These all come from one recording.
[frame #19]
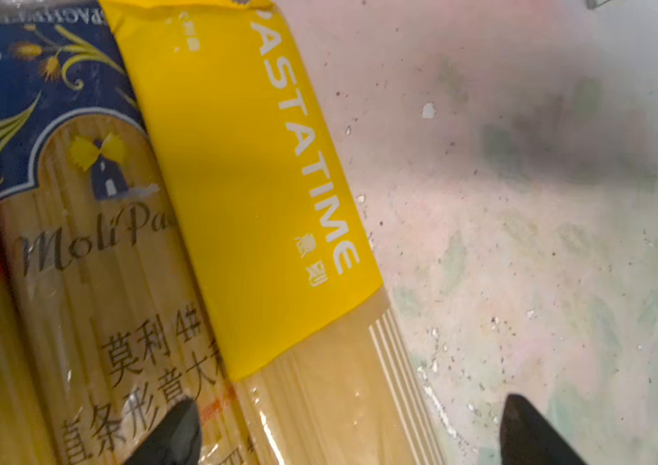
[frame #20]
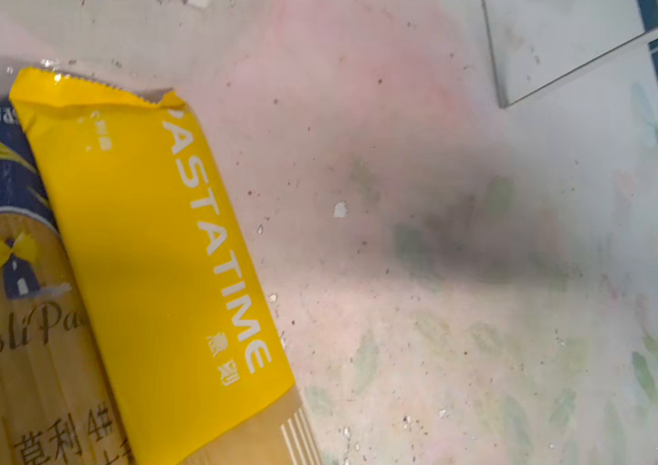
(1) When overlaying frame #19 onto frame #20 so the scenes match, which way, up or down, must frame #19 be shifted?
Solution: Down
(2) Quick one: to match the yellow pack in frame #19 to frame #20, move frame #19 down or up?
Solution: Down
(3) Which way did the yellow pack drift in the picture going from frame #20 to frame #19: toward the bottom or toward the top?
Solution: Toward the top
